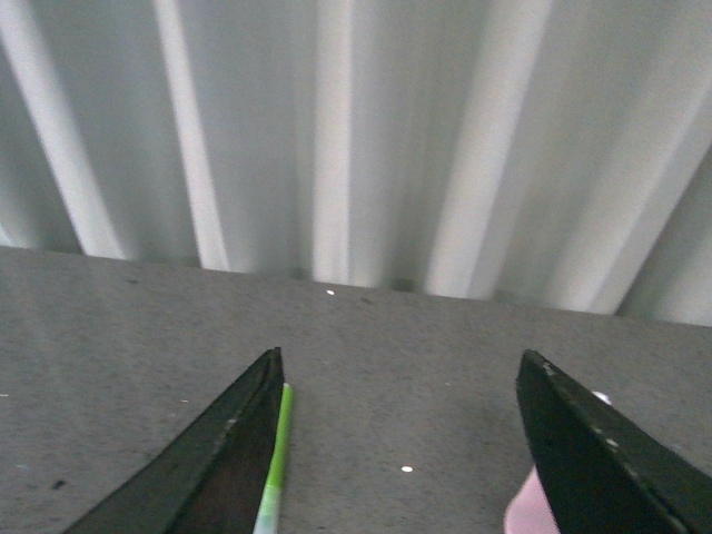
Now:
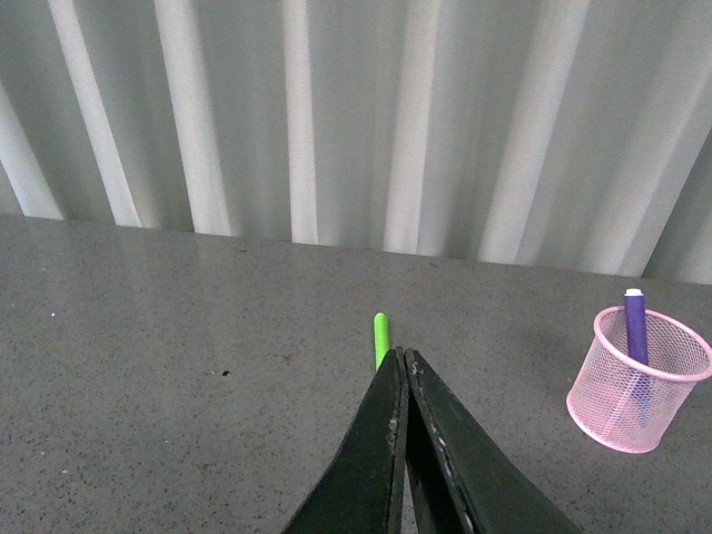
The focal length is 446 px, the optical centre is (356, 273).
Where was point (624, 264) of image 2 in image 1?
[597, 298]
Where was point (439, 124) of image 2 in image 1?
[366, 133]
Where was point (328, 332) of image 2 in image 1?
hidden
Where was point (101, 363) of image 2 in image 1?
out of view
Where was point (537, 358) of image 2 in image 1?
[476, 447]
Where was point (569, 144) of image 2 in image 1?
[532, 159]
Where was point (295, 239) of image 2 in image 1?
[205, 264]
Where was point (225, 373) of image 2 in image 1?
[58, 484]
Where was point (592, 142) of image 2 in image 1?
[562, 156]
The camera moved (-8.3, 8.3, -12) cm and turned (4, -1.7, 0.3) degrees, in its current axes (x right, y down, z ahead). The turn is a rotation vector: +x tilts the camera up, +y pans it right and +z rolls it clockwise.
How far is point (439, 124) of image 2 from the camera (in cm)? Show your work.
Same point in image 1: (366, 133)
Lens distortion: small
Corrected for the turn = (366, 133) rotated by (-4, 1.7, -0.3) degrees = (378, 166)
Shift in x = 378 - 439 = -61 px
Pixels from centre = 378 - 356 = 22 px
Depth = (focal length · move right - pixels from centre · move ahead) / shift = (446 · (-8.3) - 22 · (-12)) / (-61) = (-3701.8 - (-264)) / (-61) = -3437.8 / (-61) = 56.4 cm
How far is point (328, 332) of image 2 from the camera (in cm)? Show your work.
Same point in image 1: hidden, so can't triangulate
Depth by eye ≈ 50.9 cm
